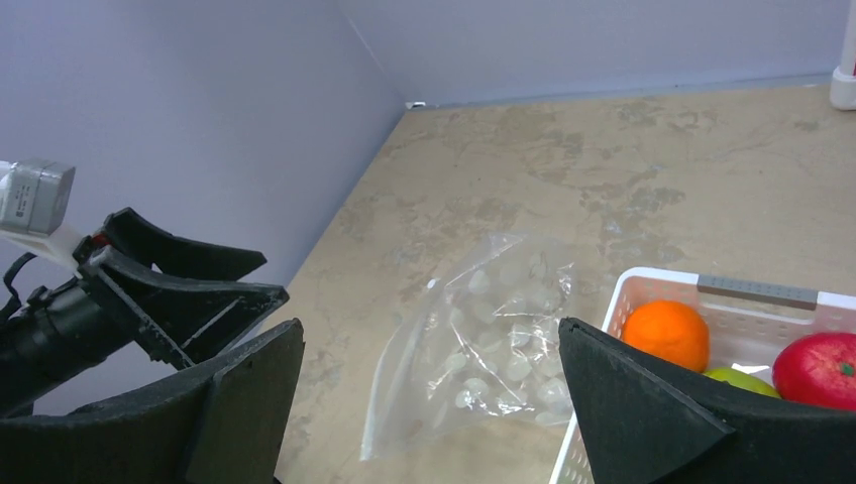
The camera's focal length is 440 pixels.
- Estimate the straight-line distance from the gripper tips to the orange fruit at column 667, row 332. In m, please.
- I'd put it at 0.307 m.
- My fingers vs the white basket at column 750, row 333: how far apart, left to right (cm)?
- Looks like 28.9 cm right.
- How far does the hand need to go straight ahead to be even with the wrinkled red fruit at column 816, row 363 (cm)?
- That'd be 7.2 cm.
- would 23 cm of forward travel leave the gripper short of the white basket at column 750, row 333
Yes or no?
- No
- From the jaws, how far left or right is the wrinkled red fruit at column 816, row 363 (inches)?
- I'd say 11.0 in right.
